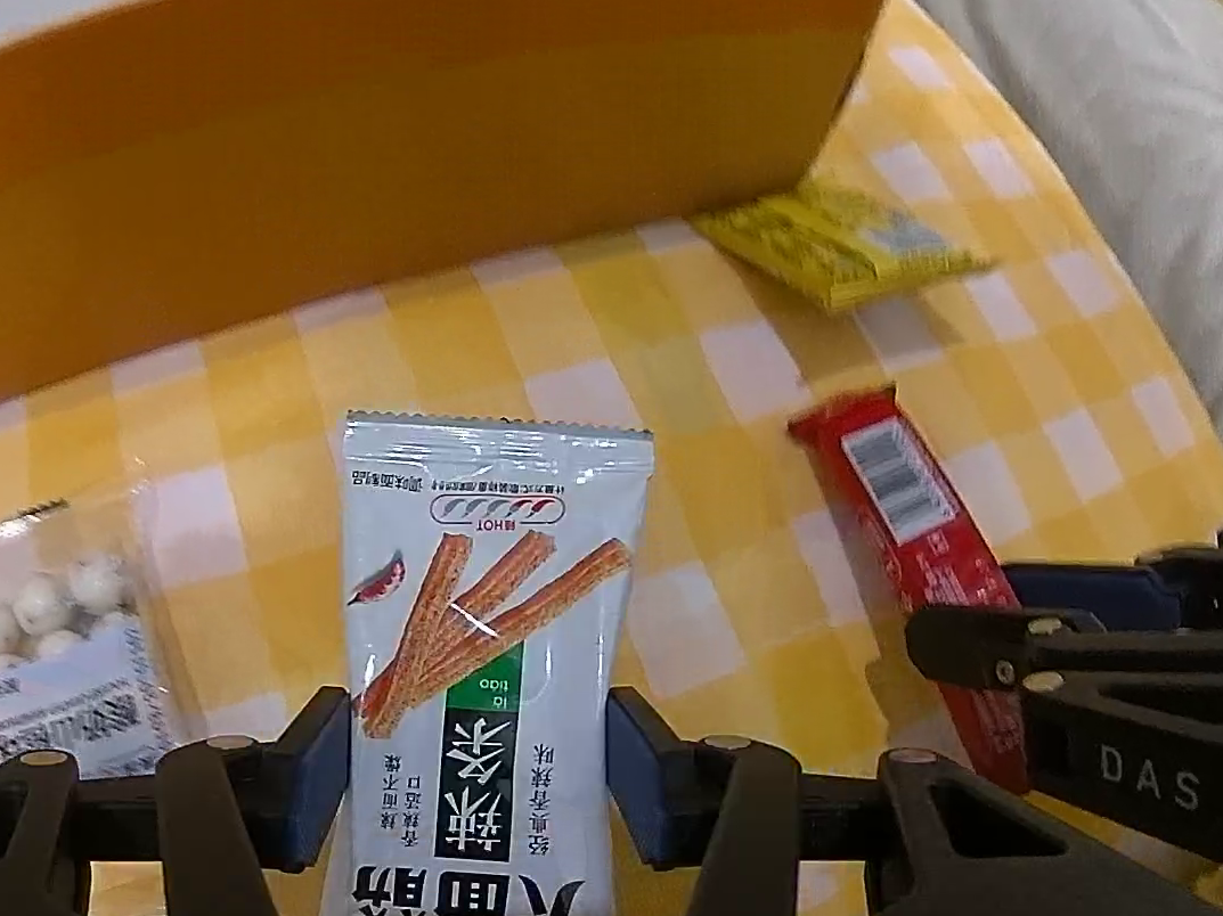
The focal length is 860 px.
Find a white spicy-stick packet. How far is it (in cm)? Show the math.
Location: (483, 646)
Opposite edges: (351, 675), (607, 687)
Size in pixels = sqrt((607 - 351)**2 + (687 - 675)**2) = 256 px
Actual size ~ 4.5 cm
Distance = focal length * actual size / size in pixels = 860 * 4.5 / 256 = 15.1 cm
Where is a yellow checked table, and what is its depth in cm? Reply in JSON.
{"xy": [278, 430], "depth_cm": 22.6}
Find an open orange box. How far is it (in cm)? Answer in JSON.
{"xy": [301, 202], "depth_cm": 20.3}
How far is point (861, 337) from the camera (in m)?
0.251
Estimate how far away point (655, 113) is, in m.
0.214
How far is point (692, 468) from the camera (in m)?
0.229
